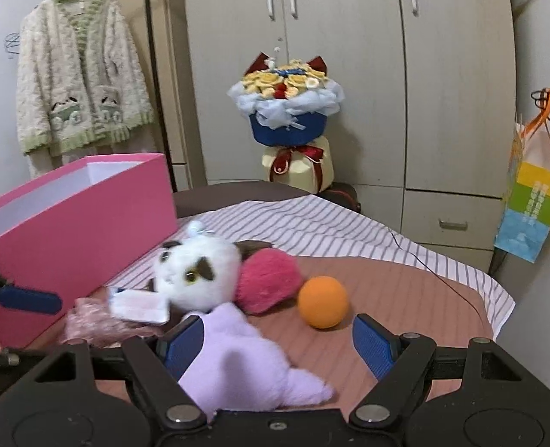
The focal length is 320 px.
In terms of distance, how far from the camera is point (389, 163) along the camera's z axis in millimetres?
925

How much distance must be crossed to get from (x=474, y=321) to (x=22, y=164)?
1845 millimetres

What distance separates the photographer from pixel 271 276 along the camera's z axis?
10.01 inches

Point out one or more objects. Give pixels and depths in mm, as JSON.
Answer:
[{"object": "packet", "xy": [139, 306], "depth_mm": 205}, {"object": "pink box", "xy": [71, 237], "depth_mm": 275}, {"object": "blurred purple plush toy", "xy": [242, 362], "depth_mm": 175}, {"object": "white plush cat", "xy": [197, 271], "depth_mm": 229}, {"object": "orange ball", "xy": [322, 301], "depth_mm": 231}]

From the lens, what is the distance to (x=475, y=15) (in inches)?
24.77

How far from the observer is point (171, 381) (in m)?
0.066

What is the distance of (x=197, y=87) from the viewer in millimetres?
1027

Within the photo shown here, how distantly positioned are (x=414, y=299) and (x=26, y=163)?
1.791 meters

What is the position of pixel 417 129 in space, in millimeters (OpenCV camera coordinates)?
(416, -283, 850)

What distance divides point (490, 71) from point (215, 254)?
3.032 feet

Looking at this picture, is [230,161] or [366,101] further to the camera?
[230,161]

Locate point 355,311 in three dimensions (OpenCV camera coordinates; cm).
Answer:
(6.9, 7.4, 25.9)

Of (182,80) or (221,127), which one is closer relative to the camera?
(221,127)

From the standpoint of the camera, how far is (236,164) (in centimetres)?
111.1

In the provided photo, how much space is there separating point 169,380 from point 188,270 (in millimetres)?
167

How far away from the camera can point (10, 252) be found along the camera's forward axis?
0.213m

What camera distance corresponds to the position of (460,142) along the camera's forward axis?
0.813m
